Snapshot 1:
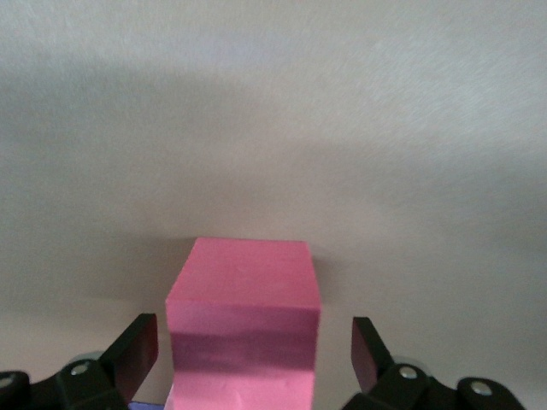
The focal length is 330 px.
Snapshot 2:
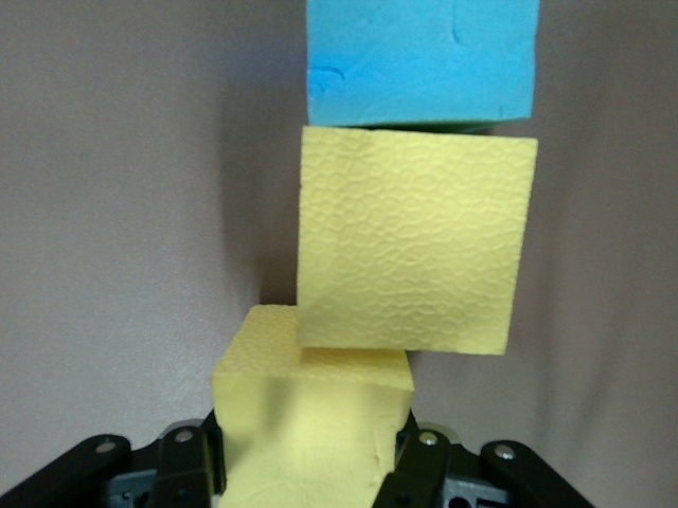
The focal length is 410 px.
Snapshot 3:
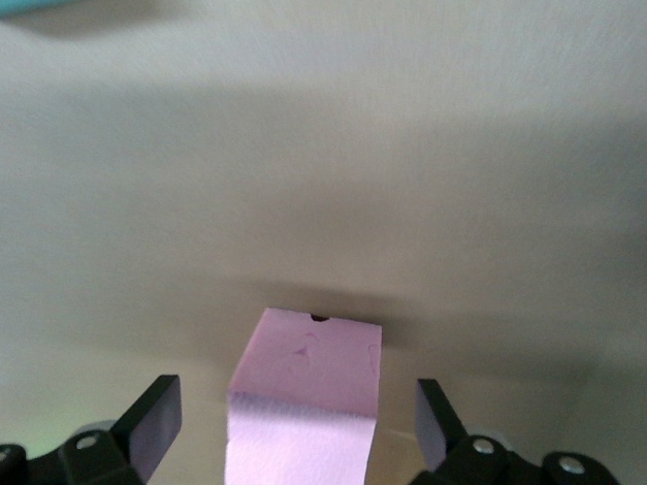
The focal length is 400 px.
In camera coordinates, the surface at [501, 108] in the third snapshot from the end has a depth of 15.9 cm.
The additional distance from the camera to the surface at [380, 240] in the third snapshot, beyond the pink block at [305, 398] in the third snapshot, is 3.0 cm.
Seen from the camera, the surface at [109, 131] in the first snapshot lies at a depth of 15.9 cm.
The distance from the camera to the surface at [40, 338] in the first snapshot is 19.6 cm.
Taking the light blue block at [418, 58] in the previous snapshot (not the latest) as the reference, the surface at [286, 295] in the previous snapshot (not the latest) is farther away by 7.3 cm.
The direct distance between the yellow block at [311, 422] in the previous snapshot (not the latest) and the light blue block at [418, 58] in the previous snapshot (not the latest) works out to 10.6 cm.
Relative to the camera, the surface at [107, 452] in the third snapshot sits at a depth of 9.9 cm.
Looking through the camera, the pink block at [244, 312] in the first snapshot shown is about 12.4 cm away.
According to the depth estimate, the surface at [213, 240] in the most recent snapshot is 19.6 cm from the camera.
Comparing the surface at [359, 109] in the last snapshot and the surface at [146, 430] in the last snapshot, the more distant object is the surface at [359, 109] in the last snapshot.
